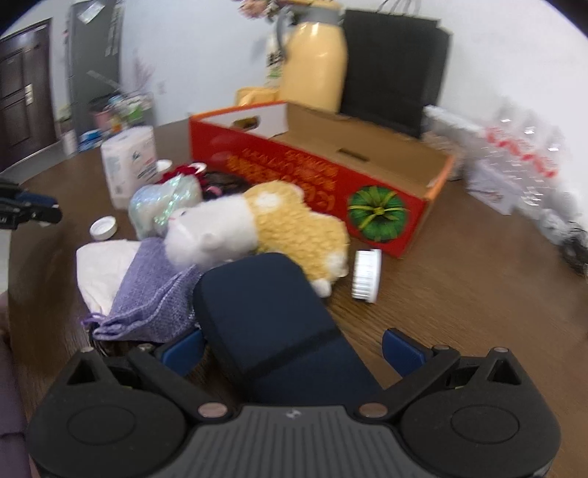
the spot at (372, 343) distance from viewpoint: 187 millimetres
camera depth of the spot at (344, 92): 553 millimetres
measured depth of the spot at (234, 115): 385 millimetres
dist the spot at (451, 340) to the spot at (518, 223): 401 millimetres
